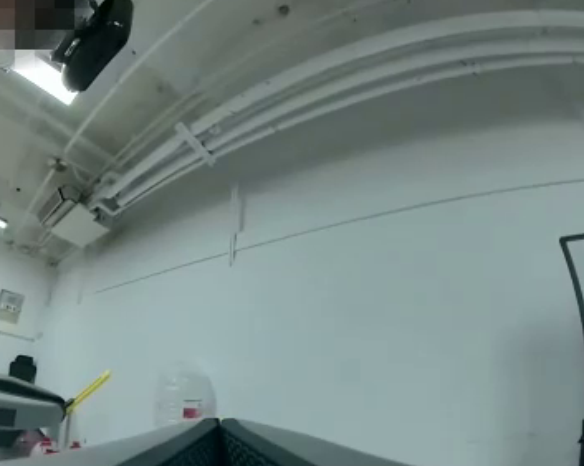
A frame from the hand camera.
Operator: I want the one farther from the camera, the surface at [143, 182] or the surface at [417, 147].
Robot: The surface at [143, 182] is further away.
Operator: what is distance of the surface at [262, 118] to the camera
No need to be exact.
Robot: Depth: 146cm.
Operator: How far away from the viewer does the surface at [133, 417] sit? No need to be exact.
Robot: 122cm or so.
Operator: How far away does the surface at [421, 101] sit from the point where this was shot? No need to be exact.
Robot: 164cm from the camera.
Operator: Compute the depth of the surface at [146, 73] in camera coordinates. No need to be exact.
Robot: The depth is 181cm.
